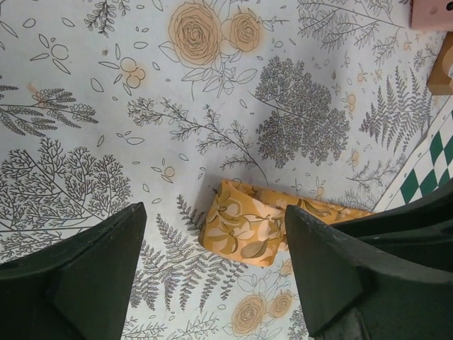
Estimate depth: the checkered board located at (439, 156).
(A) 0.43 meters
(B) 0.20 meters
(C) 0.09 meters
(A) 0.43 meters
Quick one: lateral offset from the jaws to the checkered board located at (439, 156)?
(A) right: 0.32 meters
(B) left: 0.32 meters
(A) right: 0.32 meters
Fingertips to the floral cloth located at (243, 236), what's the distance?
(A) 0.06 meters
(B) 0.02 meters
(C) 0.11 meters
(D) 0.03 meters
(A) 0.06 meters
